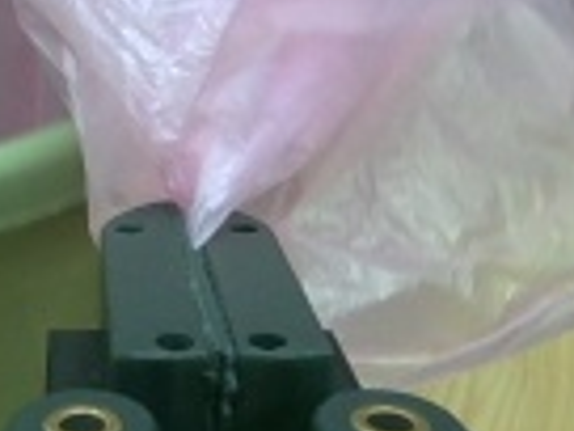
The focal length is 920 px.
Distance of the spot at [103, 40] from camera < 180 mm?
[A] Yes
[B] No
[A] Yes
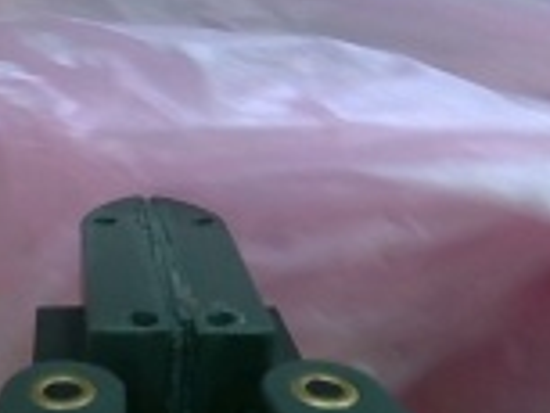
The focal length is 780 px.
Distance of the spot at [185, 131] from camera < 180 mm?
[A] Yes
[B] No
[A] Yes
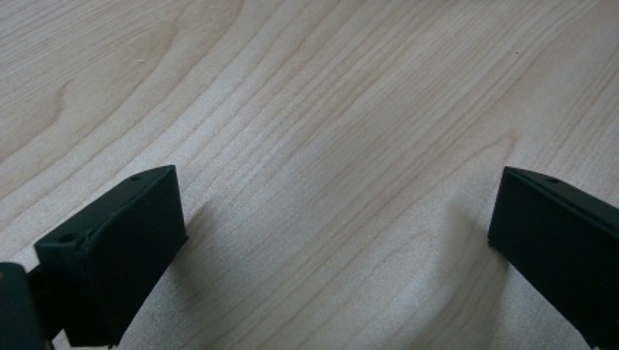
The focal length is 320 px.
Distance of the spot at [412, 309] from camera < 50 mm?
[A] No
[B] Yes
[A] No
